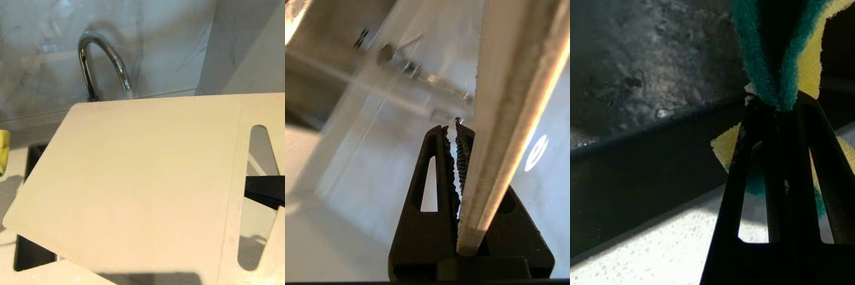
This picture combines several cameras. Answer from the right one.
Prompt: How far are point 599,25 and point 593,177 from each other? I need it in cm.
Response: 18.6cm.

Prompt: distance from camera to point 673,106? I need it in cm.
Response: 59.8cm.

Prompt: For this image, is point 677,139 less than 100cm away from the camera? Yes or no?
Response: Yes.

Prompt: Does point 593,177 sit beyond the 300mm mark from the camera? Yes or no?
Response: Yes.

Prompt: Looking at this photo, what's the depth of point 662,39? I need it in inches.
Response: 22.9in.

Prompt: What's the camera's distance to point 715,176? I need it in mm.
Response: 430mm.

